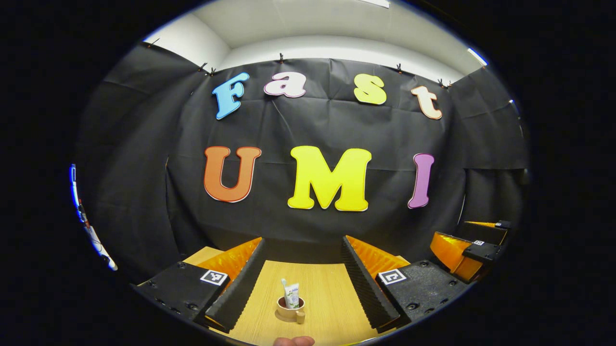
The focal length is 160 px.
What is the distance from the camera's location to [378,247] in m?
0.618

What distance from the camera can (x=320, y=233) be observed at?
611 millimetres

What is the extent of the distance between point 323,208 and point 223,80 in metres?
0.993

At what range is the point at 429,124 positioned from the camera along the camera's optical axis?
596 millimetres

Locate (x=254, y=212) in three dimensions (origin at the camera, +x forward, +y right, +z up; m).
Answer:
(0.612, -0.223, -0.166)

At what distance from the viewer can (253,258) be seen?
0.326 ft

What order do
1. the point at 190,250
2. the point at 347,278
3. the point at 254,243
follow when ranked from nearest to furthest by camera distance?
the point at 254,243, the point at 347,278, the point at 190,250

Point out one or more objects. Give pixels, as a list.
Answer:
- cup (290,313)

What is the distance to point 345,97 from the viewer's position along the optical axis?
645mm

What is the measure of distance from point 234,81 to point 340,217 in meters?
0.985

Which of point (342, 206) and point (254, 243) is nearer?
point (254, 243)

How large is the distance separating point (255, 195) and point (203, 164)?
32.9 cm

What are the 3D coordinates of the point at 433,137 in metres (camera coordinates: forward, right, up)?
(0.579, 0.665, 0.242)

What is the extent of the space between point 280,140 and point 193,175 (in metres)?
0.471

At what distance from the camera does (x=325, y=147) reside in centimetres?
62.7

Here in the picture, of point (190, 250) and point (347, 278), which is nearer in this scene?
point (347, 278)

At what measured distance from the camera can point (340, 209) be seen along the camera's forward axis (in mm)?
614

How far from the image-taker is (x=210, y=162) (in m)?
0.618
